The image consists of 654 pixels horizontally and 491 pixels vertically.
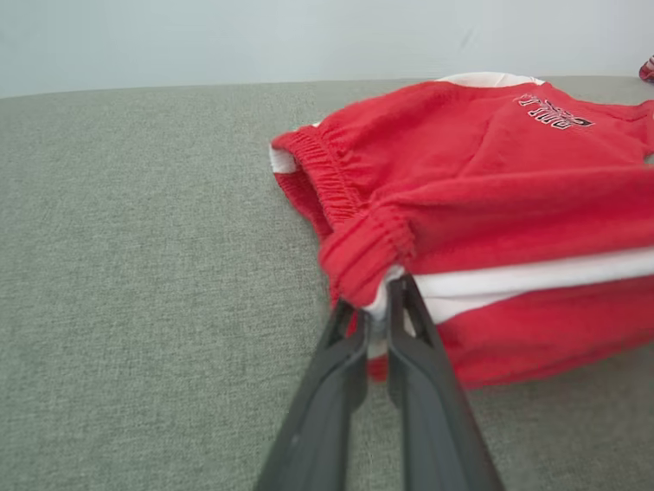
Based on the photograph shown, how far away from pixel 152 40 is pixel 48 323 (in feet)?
1.329

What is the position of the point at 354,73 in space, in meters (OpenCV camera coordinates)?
(0.034, -0.219, 0.533)

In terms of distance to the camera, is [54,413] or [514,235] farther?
[54,413]

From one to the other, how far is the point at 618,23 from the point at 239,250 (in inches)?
24.93

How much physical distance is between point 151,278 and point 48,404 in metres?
0.061

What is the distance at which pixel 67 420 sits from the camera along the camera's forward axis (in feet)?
0.503

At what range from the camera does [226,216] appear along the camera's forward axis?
0.735ft

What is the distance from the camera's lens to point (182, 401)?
158 mm

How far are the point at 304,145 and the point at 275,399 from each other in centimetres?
11.5

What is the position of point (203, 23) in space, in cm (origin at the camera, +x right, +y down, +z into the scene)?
(-13.7, -24.7, 47.7)

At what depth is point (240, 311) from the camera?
0.183 metres

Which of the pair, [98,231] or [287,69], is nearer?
[98,231]

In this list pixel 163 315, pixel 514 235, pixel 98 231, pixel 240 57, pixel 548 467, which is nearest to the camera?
pixel 514 235

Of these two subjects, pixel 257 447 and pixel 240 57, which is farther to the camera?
pixel 240 57

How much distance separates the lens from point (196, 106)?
328 millimetres

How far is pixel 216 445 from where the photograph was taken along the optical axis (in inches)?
5.82

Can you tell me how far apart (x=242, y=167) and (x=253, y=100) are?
0.104m

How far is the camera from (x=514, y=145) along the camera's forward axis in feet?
0.771

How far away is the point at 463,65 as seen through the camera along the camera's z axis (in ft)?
1.789

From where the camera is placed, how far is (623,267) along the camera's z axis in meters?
0.115

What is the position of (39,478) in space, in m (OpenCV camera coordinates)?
(-0.092, 0.075, 0.141)

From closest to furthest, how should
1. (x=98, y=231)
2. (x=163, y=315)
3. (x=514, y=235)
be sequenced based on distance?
(x=514, y=235) → (x=163, y=315) → (x=98, y=231)

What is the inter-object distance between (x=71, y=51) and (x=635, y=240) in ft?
1.833
